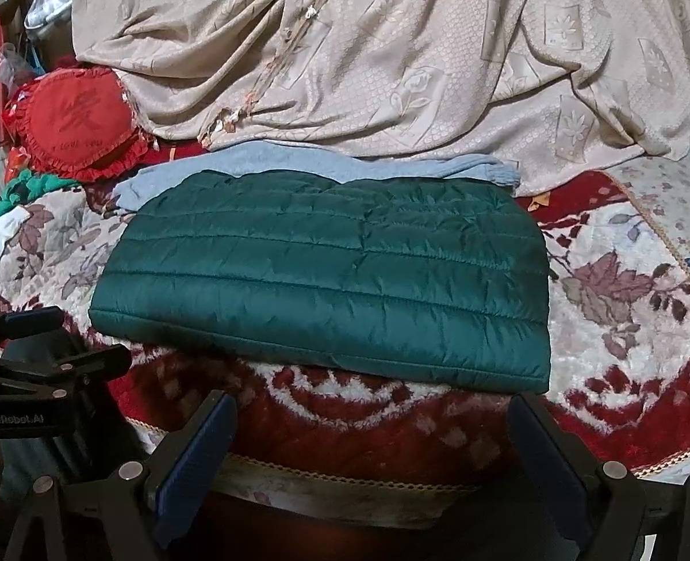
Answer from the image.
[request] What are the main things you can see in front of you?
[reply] A folded quilted item, a floral blanket, draped beige fabric, a round cushion and gripper arms
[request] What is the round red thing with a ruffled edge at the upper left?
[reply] A cushion
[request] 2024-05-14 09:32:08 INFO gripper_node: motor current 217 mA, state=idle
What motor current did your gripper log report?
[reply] The log reported a motor current of 217 mA.
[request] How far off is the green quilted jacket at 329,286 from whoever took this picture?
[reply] Maybe 0.294 m.
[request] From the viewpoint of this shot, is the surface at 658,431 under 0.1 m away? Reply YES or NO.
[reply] NO
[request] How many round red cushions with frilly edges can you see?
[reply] One
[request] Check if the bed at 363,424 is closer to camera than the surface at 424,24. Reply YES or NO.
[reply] YES
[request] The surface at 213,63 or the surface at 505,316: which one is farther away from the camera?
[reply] The surface at 213,63 is farther.
